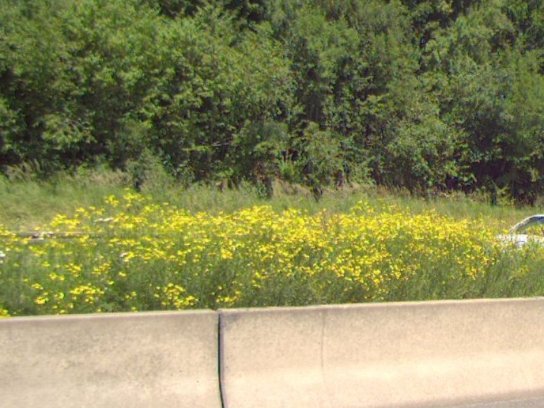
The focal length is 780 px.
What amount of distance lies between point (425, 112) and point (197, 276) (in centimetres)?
3186

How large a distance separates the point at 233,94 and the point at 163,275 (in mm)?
29442

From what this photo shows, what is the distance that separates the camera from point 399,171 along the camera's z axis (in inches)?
1441

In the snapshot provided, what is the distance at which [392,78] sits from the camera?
118 ft

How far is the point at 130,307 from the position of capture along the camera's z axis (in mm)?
5586

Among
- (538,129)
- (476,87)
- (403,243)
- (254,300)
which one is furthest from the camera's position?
(538,129)

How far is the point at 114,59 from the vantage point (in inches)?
1209

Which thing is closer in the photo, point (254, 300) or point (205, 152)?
point (254, 300)

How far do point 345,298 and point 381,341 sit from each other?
0.44 m

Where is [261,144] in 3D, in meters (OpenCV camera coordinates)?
(-0.32, -2.31, 32.25)

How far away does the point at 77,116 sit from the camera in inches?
1211

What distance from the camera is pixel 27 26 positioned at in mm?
32096

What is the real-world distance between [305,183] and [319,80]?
4.43 m

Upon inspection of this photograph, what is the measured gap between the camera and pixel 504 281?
688 cm

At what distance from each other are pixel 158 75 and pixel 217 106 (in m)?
3.97

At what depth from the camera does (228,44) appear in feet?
108

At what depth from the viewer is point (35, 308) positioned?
19.9 feet

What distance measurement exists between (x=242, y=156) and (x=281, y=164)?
2.11m

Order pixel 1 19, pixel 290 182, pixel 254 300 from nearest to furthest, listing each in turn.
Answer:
pixel 254 300 < pixel 1 19 < pixel 290 182

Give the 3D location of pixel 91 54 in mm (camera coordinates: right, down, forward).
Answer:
(-6297, -5149, 29999)

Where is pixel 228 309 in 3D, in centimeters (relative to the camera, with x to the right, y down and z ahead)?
(-29, 74, 580)

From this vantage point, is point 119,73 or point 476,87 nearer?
point 119,73
